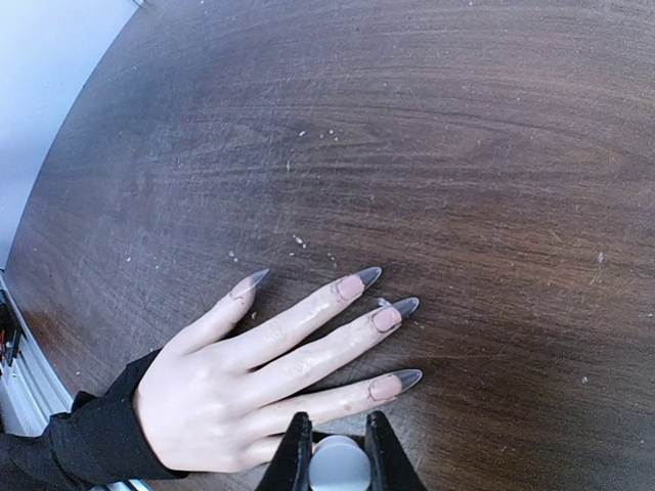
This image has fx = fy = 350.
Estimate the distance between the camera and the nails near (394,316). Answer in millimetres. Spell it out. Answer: one hundred forty-one millimetres
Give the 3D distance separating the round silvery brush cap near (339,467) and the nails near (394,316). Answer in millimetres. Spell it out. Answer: eighty-three millimetres
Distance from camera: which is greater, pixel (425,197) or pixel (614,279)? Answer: pixel (425,197)
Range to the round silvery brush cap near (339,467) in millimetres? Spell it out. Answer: sixty-four millimetres
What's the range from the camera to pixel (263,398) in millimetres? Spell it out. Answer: one hundred forty-eight millimetres
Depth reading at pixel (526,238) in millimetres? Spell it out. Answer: one hundred forty-four millimetres
